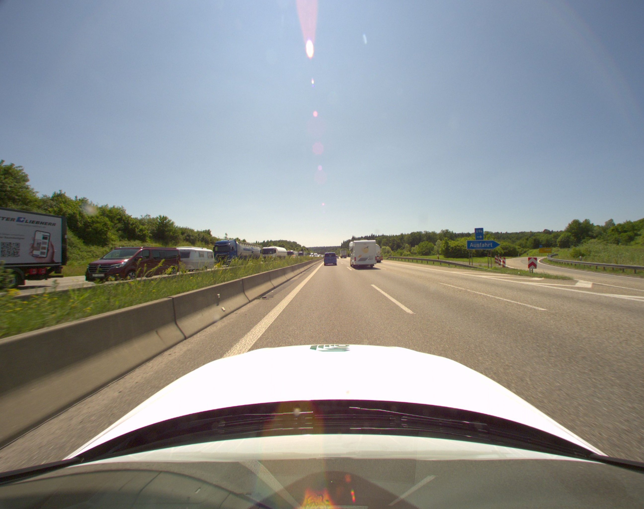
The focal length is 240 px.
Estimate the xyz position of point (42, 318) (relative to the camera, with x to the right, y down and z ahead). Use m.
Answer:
(-3.13, 0.71, 2.66)

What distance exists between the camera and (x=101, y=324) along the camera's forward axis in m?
3.06

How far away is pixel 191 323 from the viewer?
4.77 m

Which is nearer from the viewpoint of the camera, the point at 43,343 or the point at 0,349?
the point at 0,349

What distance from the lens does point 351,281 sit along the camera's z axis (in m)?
13.6

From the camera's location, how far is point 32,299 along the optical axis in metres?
3.03

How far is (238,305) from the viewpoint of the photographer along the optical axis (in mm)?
7030

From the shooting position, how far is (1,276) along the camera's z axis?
3.04 m

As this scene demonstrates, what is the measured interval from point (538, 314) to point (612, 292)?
19.5ft

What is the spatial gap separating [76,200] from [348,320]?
147ft

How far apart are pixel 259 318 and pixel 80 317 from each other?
10.9 ft

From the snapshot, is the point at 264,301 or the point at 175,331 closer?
the point at 175,331

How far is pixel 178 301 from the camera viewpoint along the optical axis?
460cm

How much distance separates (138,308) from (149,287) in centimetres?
216

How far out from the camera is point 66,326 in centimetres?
266

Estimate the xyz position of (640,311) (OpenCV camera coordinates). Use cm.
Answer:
(763, 139, 585)

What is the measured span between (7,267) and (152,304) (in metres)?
1.63

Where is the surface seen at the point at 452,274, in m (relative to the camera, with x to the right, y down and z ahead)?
(8.75, 1.43, 16.73)

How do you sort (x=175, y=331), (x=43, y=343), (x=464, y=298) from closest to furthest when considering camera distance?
(x=43, y=343)
(x=175, y=331)
(x=464, y=298)

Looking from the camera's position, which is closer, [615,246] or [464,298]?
[464,298]

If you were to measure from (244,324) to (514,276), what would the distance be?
52.1 feet

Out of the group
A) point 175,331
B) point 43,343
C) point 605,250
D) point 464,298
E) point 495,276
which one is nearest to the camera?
point 43,343

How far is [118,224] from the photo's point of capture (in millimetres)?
37286
